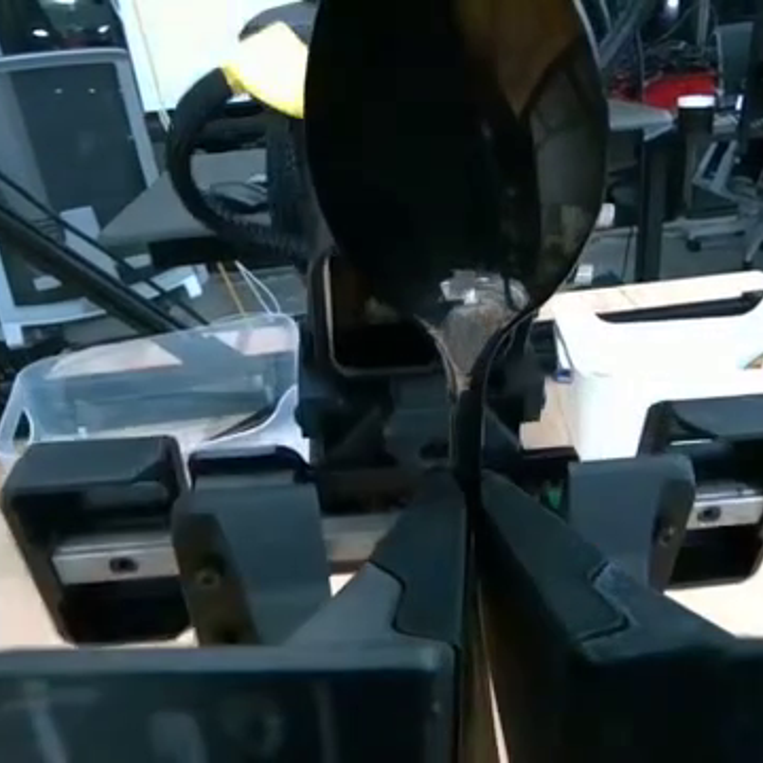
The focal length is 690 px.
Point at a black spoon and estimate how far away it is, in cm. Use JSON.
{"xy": [454, 92], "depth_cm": 9.6}
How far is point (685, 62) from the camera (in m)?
2.49
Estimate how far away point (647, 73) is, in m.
2.45
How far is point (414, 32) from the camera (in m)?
0.09
